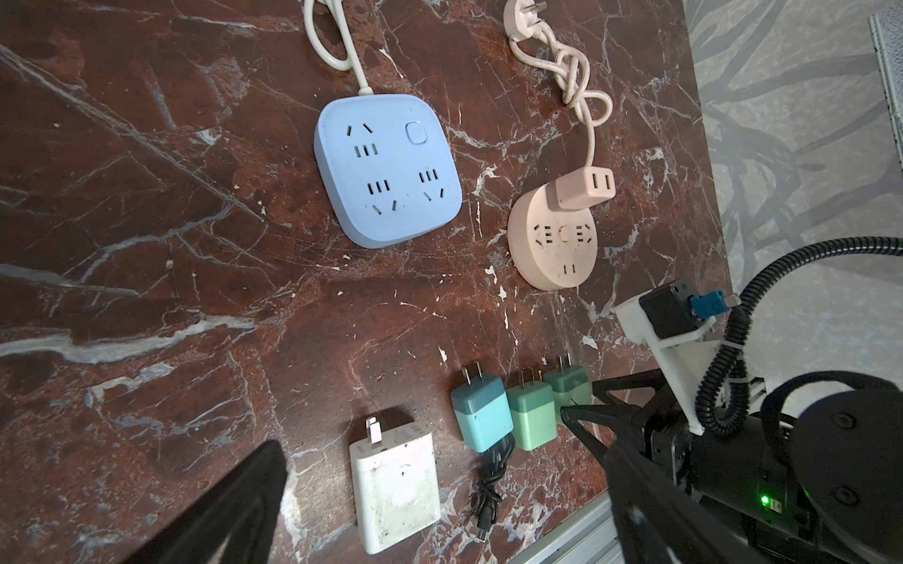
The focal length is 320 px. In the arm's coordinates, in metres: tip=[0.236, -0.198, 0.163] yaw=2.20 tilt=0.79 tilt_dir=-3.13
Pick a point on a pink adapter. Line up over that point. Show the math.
Pink adapter: at (583, 188)
Where the gripper would land: (337, 388)
Offset right in the picture ≈ 0.180 m
Offset up in the picture ≈ 0.151 m
Picture right, in the arm's axes = (cos(yaw), sin(yaw)) = (cos(2.20), sin(2.20)) = (-0.589, 0.808)
Picture up, in the arm's axes = (-sin(yaw), cos(yaw)) = (-0.808, -0.589)
Move = offset right × picture right + offset up × picture up = 0.180 × (-0.589, 0.808) + 0.151 × (-0.808, -0.589) = (-0.228, 0.057) m
Target = tip + move = (0.236, -0.198) + (-0.228, 0.057) = (0.008, -0.141) m
Distance to move = √((-0.228)² + 0.057²) = 0.235 m
Lined up before moving (within 0.02 m)? 0.235 ≥ 0.02, so no
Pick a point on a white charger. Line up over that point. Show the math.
White charger: at (395, 483)
Where the gripper would land: (337, 388)
Offset right in the picture ≈ 0.034 m
Offset up in the picture ≈ -0.054 m
Picture right, in the arm's axes = (cos(yaw), sin(yaw)) = (cos(2.20), sin(2.20)) = (-0.589, 0.808)
Picture up, in the arm's axes = (-sin(yaw), cos(yaw)) = (-0.808, -0.589)
Move = offset right × picture right + offset up × picture up = 0.034 × (-0.589, 0.808) + (-0.054) × (-0.808, -0.589) = (0.024, 0.059) m
Target = tip + move = (0.236, -0.198) + (0.024, 0.059) = (0.260, -0.139) m
Distance to move = √(0.024² + 0.059²) = 0.064 m
Lined up before moving (within 0.02 m)? 0.064 ≥ 0.02, so no
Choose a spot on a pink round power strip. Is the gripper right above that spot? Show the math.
Pink round power strip: at (551, 245)
Where the gripper would land: (337, 388)
Offset right in the picture ≈ 0.186 m
Offset up in the picture ≈ 0.114 m
Picture right, in the arm's axes = (cos(yaw), sin(yaw)) = (cos(2.20), sin(2.20)) = (-0.589, 0.808)
Picture up, in the arm's axes = (-sin(yaw), cos(yaw)) = (-0.808, -0.589)
Move = offset right × picture right + offset up × picture up = 0.186 × (-0.589, 0.808) + 0.114 × (-0.808, -0.589) = (-0.202, 0.083) m
Target = tip + move = (0.236, -0.198) + (-0.202, 0.083) = (0.034, -0.115) m
Distance to move = √((-0.202)² + 0.083²) = 0.218 m
Lined up (within 0.02 m)? 0.218 ≥ 0.02, so no
